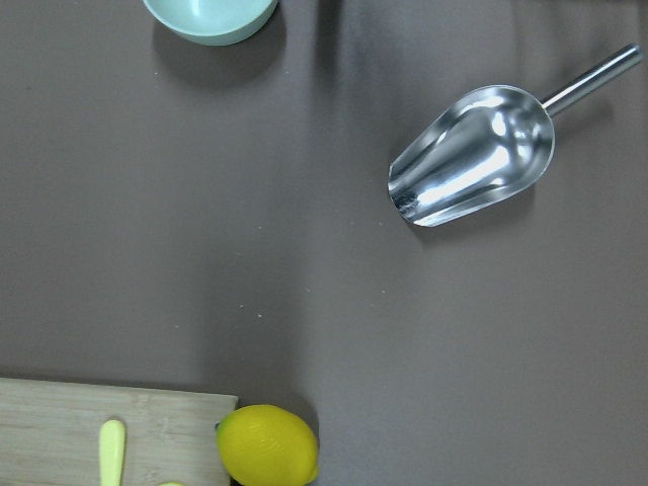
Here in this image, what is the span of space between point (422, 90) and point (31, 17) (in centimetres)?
40.4

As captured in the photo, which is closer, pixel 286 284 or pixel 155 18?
pixel 286 284

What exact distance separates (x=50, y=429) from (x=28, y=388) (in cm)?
4.3

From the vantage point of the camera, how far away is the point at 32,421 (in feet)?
1.395

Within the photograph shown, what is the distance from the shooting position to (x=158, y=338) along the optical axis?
17.29 inches

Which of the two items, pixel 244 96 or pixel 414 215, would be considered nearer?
pixel 414 215

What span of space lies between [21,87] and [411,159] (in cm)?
39.5

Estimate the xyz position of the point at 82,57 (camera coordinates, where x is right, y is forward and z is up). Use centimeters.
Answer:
(-24.4, 47.0, 18.6)

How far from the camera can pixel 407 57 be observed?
45.6cm

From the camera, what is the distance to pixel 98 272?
448 mm

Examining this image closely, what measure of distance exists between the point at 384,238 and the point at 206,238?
0.169 m

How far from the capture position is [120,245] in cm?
45.0

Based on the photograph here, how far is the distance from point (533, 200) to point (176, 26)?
0.373m

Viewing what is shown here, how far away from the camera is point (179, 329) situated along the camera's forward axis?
0.439 m

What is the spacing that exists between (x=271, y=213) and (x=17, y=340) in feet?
0.892

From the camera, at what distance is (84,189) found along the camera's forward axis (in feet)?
1.498

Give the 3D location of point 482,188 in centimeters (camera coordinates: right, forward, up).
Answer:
(13.9, 41.4, 4.7)

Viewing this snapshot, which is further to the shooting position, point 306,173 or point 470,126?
point 306,173

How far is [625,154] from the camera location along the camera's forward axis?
437 mm

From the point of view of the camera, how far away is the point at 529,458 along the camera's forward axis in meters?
0.414

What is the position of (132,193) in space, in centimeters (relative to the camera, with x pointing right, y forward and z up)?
(-18.7, 45.4, 4.6)
